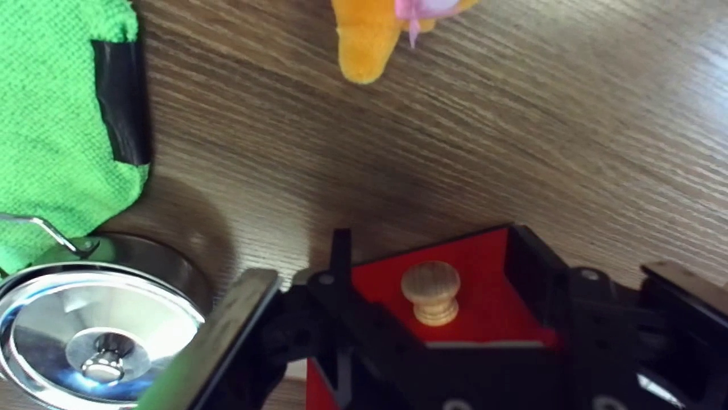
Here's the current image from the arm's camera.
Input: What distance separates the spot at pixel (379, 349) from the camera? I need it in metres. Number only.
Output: 0.085
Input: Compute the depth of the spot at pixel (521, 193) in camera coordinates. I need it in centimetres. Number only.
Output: 21.8
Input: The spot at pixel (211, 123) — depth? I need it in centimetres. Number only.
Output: 18.4
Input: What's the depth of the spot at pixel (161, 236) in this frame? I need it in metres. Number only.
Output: 0.210
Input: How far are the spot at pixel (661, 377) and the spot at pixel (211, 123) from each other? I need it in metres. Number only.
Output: 0.184
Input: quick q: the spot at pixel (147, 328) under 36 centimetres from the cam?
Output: Yes.
